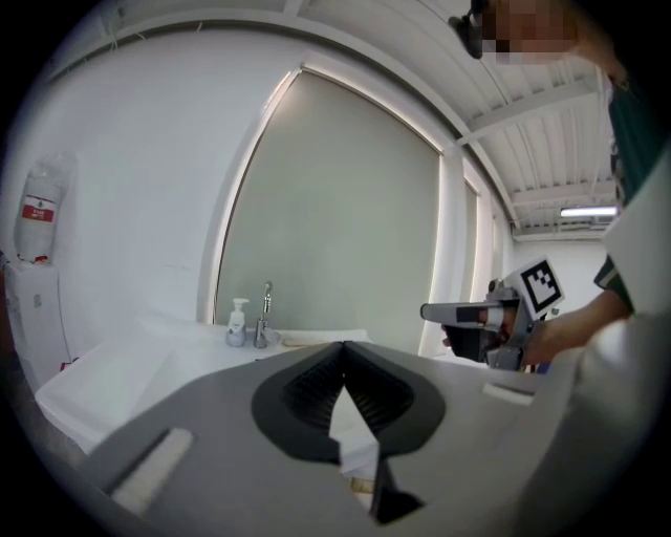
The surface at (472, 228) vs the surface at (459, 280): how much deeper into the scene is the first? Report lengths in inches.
19
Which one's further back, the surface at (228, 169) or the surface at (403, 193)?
surface at (403, 193)
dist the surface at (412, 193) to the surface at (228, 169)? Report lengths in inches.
49
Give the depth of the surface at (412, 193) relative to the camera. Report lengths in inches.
45
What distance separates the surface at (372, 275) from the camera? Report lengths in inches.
39
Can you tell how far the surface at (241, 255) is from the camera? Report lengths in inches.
26
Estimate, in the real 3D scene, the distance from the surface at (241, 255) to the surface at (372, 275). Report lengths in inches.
30
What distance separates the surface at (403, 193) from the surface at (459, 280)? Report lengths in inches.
36
